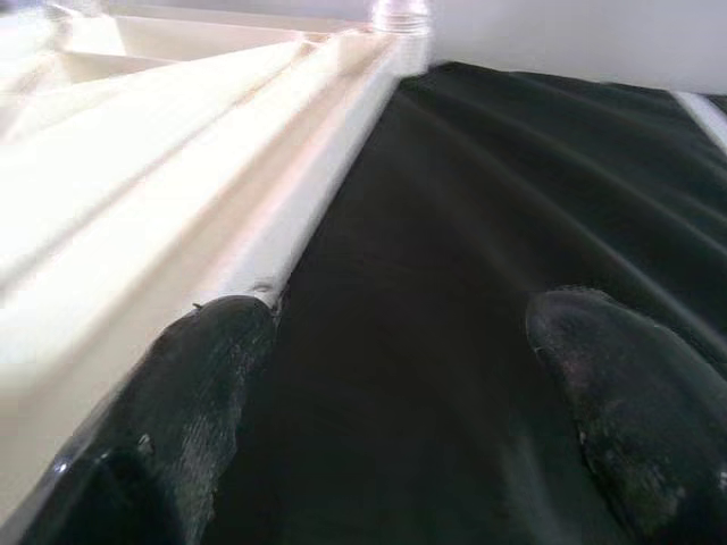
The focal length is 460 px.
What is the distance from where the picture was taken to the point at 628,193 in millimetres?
247

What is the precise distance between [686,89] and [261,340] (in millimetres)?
454

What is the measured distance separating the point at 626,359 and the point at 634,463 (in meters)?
0.015

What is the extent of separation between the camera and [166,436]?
5.9 cm

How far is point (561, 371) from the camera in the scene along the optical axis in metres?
0.086

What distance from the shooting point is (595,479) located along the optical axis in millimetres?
76

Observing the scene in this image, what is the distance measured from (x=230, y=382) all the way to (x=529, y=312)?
6.6 cm

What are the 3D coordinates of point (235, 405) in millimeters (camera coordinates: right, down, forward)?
(-22, 24, 78)

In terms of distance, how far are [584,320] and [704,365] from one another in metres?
0.019

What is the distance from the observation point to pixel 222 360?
0.075 m

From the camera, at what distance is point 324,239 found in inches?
8.10

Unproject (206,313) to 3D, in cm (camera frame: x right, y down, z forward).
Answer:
(-2.9, 0.9, 8.4)

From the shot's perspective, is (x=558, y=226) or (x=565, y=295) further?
(x=558, y=226)

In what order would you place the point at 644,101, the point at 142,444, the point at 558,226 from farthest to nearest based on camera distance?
the point at 644,101
the point at 558,226
the point at 142,444

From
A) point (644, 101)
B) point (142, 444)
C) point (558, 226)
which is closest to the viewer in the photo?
point (142, 444)

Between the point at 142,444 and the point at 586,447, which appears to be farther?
the point at 586,447

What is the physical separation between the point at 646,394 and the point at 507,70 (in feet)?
1.358

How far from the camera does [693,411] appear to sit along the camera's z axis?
0.194ft

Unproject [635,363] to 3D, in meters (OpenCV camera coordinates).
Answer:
(0.041, 0.015, 0.069)

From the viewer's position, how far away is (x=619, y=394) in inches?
2.68

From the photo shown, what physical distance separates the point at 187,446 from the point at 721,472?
6.8cm

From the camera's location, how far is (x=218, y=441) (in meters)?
0.071
